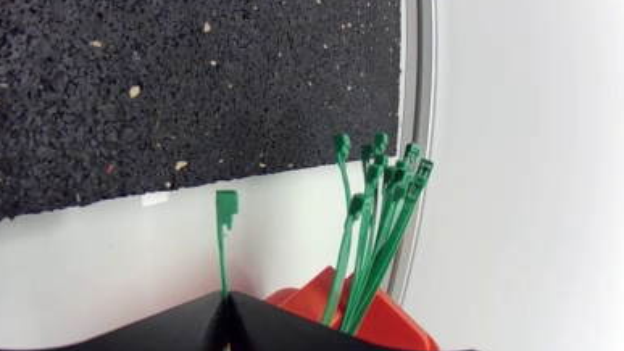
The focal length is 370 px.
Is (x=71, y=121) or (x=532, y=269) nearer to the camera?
(x=71, y=121)

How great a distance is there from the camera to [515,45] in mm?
440

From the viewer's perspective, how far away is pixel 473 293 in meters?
0.499

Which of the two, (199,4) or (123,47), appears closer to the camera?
(123,47)

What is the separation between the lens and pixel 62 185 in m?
0.098

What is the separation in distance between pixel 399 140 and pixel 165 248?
1.260 feet

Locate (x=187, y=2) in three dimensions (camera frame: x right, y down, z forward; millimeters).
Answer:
(-47, -72, 133)

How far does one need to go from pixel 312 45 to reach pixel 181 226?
0.447ft

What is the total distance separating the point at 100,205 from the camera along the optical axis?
0.404 feet

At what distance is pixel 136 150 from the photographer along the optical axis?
0.123 meters

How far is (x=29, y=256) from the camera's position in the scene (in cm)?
9.7

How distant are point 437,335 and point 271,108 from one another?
19.52 inches

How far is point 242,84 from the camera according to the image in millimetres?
171

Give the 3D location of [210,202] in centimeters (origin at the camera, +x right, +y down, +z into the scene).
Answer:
(-5.1, 1.3, 18.0)

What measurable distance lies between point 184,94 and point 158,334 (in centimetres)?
10.6

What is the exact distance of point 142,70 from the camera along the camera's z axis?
0.394ft

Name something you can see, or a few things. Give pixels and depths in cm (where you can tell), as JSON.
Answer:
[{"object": "red box", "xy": [384, 322], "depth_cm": 20.2}, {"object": "single green cable tie", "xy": [226, 206]}]

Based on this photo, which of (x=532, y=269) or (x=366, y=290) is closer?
(x=366, y=290)
